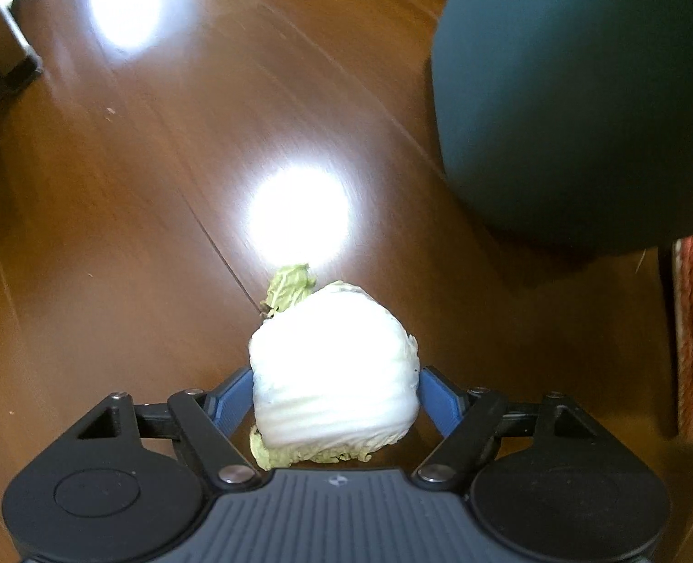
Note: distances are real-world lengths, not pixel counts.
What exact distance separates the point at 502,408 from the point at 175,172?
0.769 ft

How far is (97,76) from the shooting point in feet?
0.705

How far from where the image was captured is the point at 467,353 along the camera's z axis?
21.3cm

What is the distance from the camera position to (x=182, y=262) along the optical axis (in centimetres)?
19.5

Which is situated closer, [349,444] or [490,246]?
[349,444]

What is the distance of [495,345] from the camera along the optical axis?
8.55 inches

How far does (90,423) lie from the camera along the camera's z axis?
0.222 feet

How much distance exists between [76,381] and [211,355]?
10.8 cm

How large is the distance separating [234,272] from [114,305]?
8.6 centimetres

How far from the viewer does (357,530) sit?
4.5cm

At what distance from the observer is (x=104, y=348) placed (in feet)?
0.582

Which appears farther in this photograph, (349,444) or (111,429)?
(349,444)

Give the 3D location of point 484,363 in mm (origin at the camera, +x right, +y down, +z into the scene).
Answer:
(94, 55, 213)

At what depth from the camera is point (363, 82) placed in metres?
0.256

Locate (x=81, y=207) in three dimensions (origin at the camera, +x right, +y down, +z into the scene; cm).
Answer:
(-19.6, -5.7, 19.4)

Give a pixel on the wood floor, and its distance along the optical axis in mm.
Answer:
(112, 216), 196 mm

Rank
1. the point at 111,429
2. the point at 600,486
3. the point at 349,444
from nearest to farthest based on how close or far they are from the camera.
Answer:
the point at 600,486, the point at 111,429, the point at 349,444

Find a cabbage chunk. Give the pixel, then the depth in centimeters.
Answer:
(334, 376), 12.6 centimeters

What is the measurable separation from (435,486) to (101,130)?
1.029 feet
